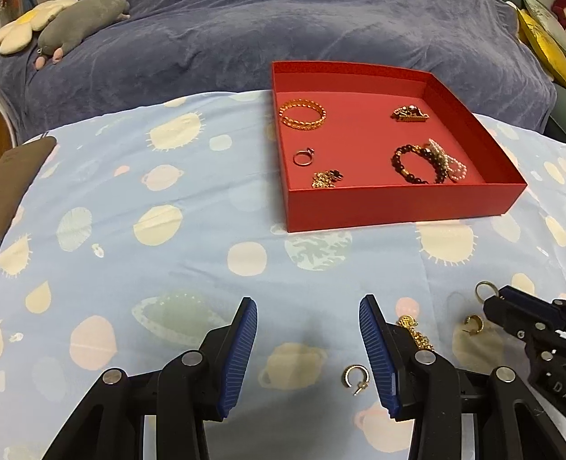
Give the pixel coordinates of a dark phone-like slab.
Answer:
[5, 193]

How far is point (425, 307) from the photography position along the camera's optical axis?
0.187m

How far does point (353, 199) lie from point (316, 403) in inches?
5.60

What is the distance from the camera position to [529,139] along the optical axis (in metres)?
0.346

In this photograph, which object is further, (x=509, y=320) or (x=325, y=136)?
(x=325, y=136)

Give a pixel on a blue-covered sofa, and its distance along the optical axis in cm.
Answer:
(308,21), 62.6 cm

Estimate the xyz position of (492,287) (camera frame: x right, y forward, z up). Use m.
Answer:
(0.184, 0.193, -0.050)

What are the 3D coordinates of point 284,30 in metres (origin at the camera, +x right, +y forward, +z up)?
(-0.009, 0.620, 0.542)

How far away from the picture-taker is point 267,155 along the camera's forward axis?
0.909 feet

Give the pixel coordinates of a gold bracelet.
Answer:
(302,113)

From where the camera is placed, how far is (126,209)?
9.21 inches

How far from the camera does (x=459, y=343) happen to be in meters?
0.168

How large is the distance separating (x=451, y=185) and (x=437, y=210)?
34 millimetres

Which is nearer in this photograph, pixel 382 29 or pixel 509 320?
pixel 509 320

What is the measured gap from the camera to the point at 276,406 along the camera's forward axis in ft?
0.489

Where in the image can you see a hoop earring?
[355,377]

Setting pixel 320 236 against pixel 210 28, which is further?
pixel 210 28

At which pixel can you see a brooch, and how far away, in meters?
(409, 113), 0.319 meters

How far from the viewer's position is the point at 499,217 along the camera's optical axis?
240mm

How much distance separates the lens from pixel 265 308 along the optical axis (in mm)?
187

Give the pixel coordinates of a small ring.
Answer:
(303, 157)

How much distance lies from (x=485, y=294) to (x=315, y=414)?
171mm

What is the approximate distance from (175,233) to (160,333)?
8.2cm
